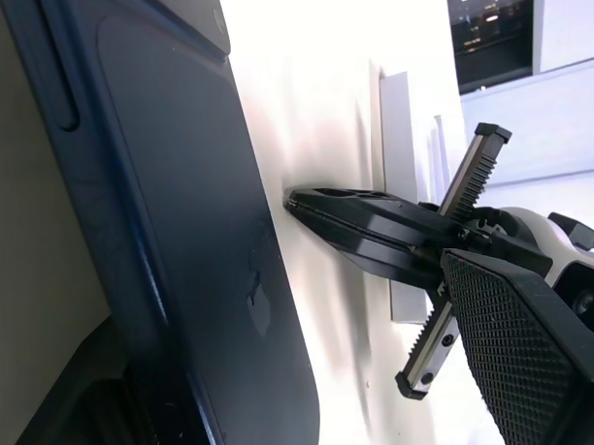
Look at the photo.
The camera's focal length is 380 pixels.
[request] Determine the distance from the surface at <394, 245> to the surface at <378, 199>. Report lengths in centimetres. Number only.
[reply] 2.1
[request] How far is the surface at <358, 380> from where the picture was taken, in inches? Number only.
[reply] 7.5
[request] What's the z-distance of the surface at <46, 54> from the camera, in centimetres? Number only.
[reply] 5.0
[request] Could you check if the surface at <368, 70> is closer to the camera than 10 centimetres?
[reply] nope
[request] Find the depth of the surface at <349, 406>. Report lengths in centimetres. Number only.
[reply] 18.0
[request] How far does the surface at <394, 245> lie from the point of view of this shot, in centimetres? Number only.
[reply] 15.3
